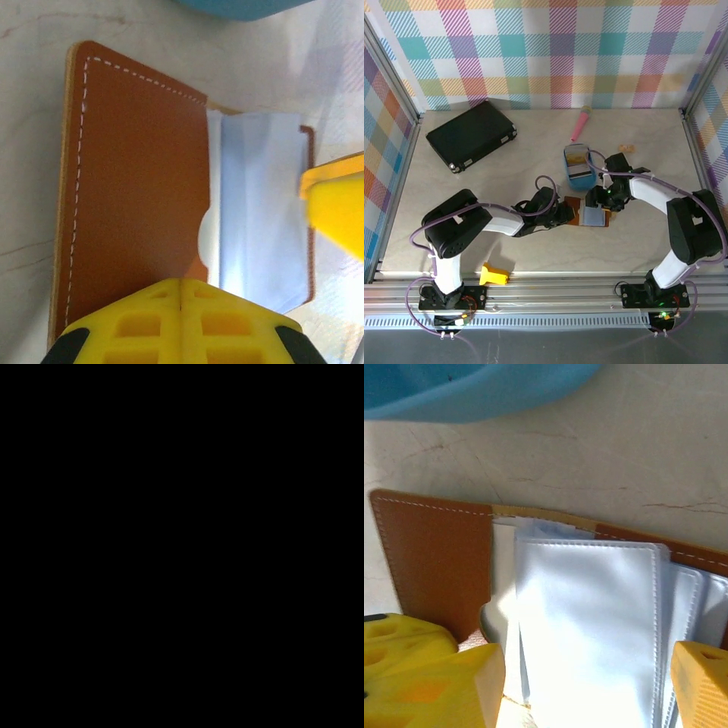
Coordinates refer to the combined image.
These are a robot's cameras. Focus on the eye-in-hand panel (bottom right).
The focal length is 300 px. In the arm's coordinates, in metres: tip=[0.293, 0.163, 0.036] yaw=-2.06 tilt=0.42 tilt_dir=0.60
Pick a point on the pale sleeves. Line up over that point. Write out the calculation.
Pale sleeves: pixel (586, 614)
Going straight down, the gripper lands at: (598, 640)
Gap right in the picture: about -0.005 m
Gap up in the picture: about 0.009 m
Picture right, in the arm's axes = (cos(yaw), sin(yaw)) = (cos(-2.06), sin(-2.06)) = (-0.470, -0.883)
Picture up, in the arm's axes = (-sin(yaw), cos(yaw)) = (0.883, -0.470)
Move = gap right * picture right + gap up * picture up = -0.005 * (-0.470, -0.883) + 0.009 * (0.883, -0.470) = (0.010, 0.000) m
Target = tip + move = (0.293, 0.163) + (0.010, 0.000) = (0.303, 0.163) m
Length of the move = sqrt(0.010^2 + 0.000^2) = 0.010 m
Lined up before the move (within 0.02 m)? 0.010 < 0.02, so yes
